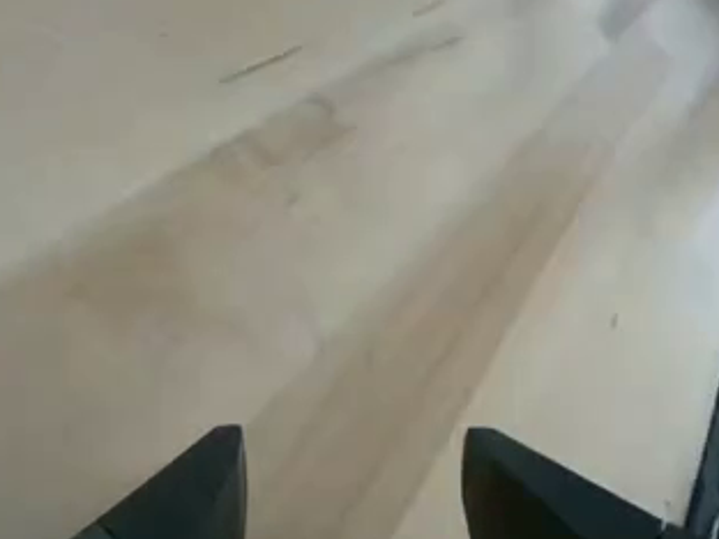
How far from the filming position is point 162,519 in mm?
72

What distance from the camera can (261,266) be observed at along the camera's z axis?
15.2 centimetres

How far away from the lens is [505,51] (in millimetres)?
269

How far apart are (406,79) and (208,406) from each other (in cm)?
12.7

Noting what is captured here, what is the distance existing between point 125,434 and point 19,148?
5.5 cm

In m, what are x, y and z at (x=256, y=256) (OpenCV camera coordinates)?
(-0.021, -0.002, 0.153)

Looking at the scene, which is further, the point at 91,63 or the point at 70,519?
the point at 91,63

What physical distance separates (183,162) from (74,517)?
0.249 ft

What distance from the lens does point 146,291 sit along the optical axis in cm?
13.2

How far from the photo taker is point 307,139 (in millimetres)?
181

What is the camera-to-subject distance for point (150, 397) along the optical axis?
123 mm

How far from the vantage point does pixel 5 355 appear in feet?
0.363

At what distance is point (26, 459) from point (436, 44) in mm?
183

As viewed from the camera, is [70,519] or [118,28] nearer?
[70,519]

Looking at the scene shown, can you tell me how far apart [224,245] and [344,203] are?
3.9cm

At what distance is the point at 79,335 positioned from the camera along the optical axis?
12.0 cm

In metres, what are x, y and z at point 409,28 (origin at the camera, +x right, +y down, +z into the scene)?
(0.014, -0.073, 0.235)

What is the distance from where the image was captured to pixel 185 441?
122mm

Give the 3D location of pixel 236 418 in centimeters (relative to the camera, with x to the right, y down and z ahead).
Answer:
(-2.2, 2.7, 13.1)
